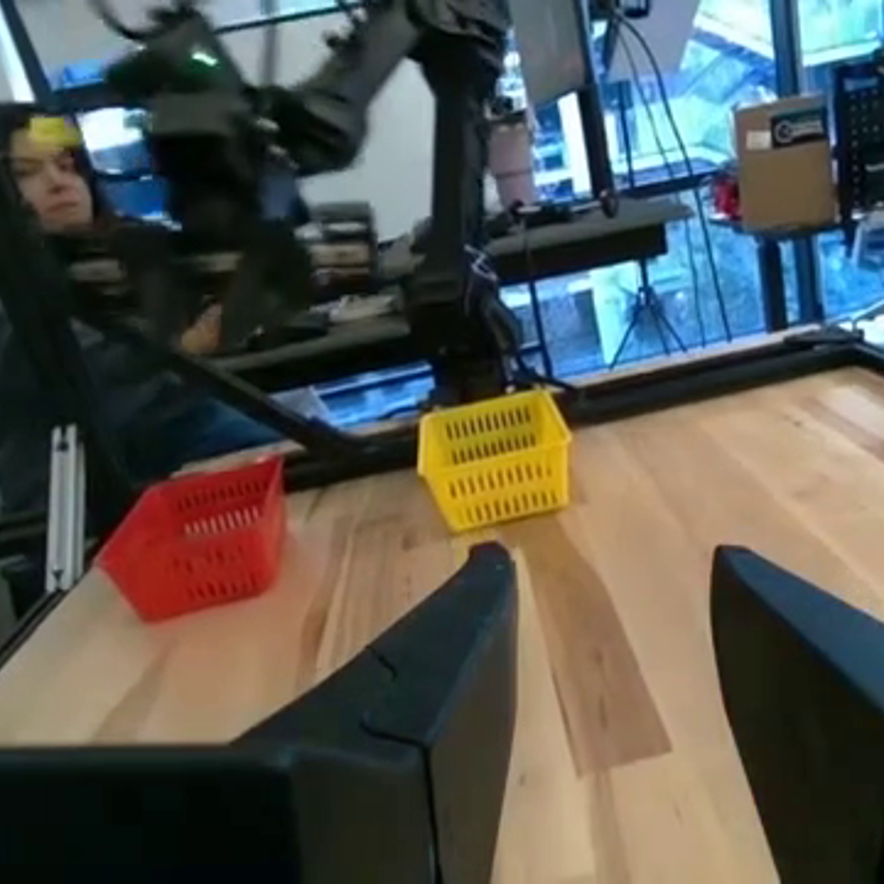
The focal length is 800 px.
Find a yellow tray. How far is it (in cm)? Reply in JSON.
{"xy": [482, 433], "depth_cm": 69.5}
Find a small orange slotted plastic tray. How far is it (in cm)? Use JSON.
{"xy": [187, 556], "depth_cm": 53.8}
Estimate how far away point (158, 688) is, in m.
0.472
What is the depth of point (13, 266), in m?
0.653
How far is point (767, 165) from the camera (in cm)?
235.1
